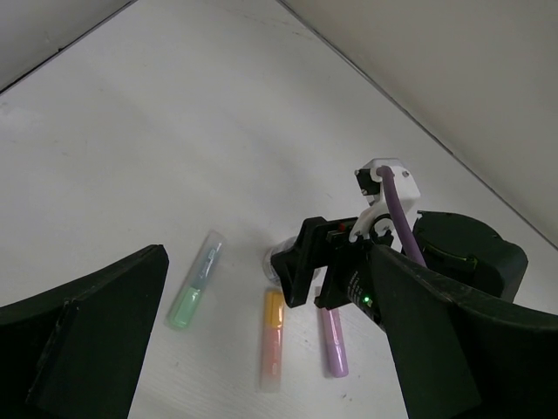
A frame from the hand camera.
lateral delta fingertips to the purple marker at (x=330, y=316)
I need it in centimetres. 7.1 cm right, more or less.
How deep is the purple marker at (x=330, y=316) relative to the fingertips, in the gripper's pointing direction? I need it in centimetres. Around 10.0 cm to go.
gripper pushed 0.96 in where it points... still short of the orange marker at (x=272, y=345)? yes
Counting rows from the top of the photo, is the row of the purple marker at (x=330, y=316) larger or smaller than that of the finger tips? The row number is larger for the purple marker at (x=330, y=316).
